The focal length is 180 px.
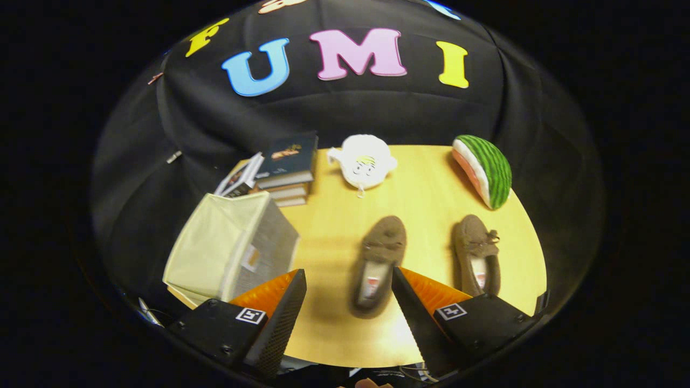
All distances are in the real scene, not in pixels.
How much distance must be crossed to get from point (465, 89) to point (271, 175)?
0.908 metres

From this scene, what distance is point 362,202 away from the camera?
479 millimetres

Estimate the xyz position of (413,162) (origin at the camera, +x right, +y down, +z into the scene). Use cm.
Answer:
(22.7, -16.0, 59.8)

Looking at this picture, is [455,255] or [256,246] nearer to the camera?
[256,246]

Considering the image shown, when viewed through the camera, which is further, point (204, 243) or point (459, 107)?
point (459, 107)

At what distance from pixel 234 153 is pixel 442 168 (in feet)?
3.218

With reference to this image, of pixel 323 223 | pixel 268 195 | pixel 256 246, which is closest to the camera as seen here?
pixel 256 246

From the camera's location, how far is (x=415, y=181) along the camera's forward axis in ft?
1.682

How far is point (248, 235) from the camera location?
21.8 cm

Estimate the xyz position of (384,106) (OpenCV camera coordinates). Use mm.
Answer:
(143, -459, 639)

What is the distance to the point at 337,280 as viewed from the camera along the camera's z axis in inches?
12.69

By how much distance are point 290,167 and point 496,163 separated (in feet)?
1.832

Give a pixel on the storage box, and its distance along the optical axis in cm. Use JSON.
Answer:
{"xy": [232, 248], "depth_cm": 37.5}

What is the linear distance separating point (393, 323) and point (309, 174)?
414mm

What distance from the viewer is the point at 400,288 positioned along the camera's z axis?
114mm

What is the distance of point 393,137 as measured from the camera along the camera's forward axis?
29.72 inches

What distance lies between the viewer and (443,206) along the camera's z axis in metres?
0.420

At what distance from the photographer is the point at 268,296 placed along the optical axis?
89 millimetres
